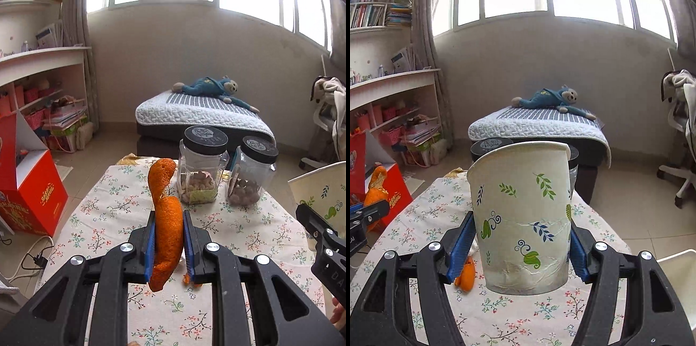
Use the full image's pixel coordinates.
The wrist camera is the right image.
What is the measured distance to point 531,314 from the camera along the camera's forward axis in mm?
191

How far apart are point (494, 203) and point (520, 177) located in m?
0.019

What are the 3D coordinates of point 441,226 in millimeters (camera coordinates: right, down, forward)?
(-198, 130, 350)

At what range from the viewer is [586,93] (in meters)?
0.970

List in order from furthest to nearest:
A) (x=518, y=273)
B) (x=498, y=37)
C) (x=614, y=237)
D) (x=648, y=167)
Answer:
1. (x=648, y=167)
2. (x=498, y=37)
3. (x=614, y=237)
4. (x=518, y=273)

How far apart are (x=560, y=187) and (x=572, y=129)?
0.525m

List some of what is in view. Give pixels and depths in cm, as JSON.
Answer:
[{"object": "paper cup", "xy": [521, 213], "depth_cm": 7.6}]

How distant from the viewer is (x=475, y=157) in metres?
0.311

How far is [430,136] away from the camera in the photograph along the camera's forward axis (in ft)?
3.515

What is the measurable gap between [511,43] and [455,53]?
1.518ft

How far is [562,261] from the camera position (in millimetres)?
77

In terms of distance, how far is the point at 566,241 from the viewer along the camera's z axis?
0.082 meters

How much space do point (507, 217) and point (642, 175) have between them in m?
1.224

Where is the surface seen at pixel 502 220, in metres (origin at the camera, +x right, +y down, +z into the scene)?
(-0.010, 0.023, 0.078)

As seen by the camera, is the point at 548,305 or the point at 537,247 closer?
the point at 537,247

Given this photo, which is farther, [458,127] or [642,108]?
[458,127]

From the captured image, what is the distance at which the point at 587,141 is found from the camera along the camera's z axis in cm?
53.2

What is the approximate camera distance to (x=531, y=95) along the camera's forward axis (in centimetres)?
106.0
